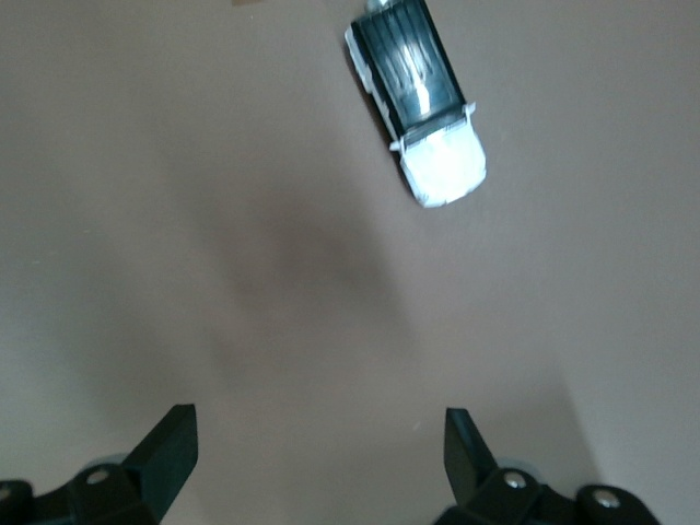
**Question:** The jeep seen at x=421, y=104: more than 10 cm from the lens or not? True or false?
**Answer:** true

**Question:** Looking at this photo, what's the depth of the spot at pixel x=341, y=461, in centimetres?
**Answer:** Approximately 35.7 cm.

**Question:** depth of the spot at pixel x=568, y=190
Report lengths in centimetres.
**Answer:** Around 30.0 cm.

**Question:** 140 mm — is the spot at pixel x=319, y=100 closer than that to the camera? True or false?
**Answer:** false

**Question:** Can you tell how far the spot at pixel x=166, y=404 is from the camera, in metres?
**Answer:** I'd estimate 0.350 m.

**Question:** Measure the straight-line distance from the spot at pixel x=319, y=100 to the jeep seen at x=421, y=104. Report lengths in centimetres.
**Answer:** I'd say 7.5 cm.

